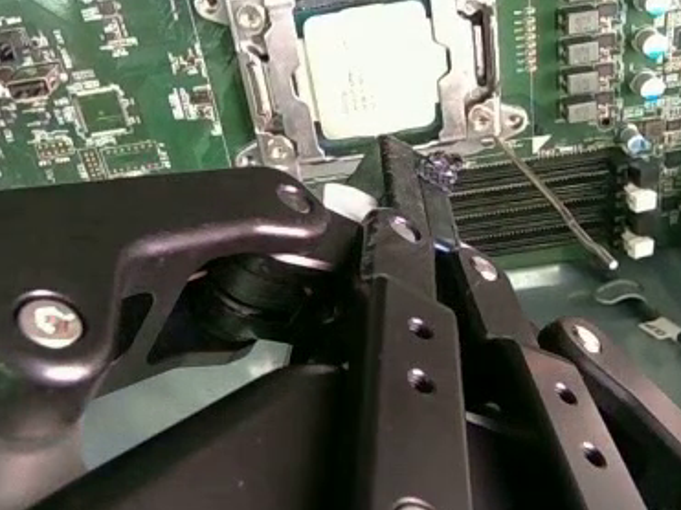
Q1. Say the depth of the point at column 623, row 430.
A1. About 107 mm.

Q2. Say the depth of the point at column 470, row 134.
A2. About 247 mm.

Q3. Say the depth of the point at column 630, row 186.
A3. About 252 mm.

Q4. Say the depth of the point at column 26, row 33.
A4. About 231 mm.

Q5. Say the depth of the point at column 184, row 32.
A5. About 231 mm.

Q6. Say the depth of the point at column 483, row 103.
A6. About 241 mm.

